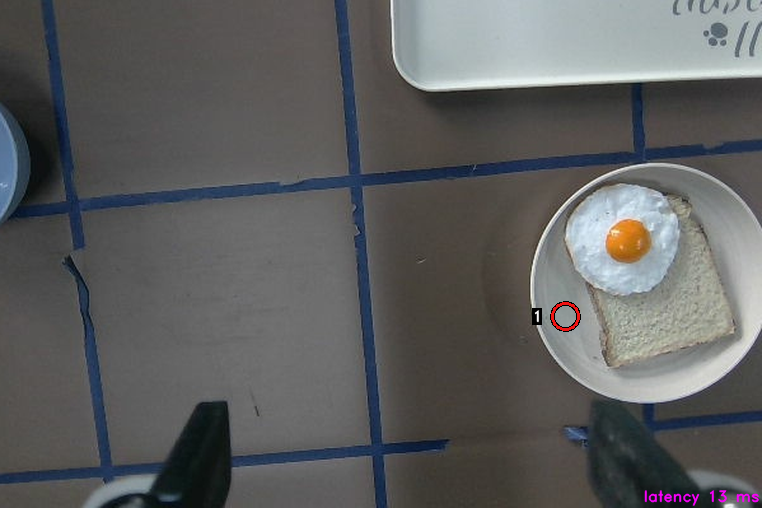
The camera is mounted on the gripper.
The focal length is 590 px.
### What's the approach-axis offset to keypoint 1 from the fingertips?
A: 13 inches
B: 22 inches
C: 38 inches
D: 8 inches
A

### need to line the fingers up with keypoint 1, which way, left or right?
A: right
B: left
A

